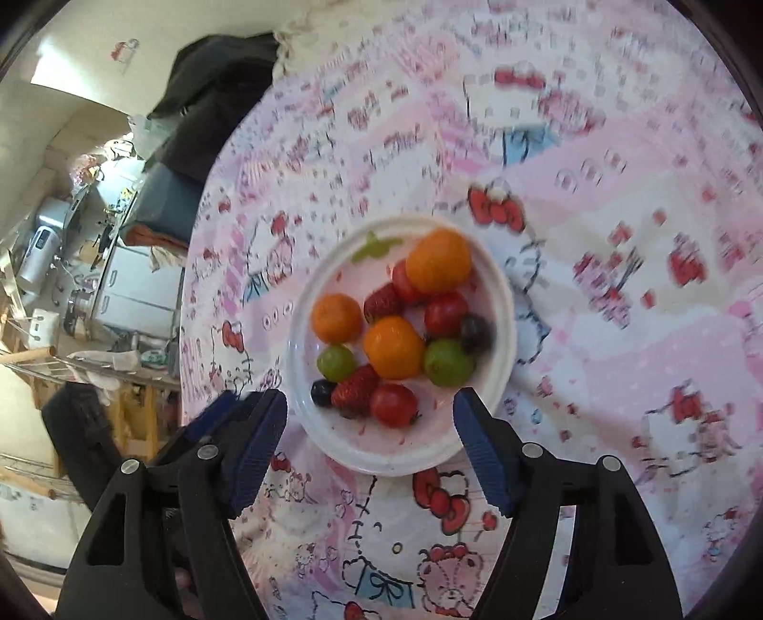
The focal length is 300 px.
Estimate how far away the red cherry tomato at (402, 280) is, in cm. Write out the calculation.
Physical span ≈ 3.2 cm
Endpoints: (394, 266), (416, 303)
Span in pixels = √((416 − 394)² + (303 − 266)²) = 43 px
Distance from the camera = focal length × physical span / span in pixels = 300 × 3.2 / 43 = 22.3 cm
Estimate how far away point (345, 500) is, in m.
0.215
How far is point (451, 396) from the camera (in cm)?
19.1
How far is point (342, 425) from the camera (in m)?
0.229
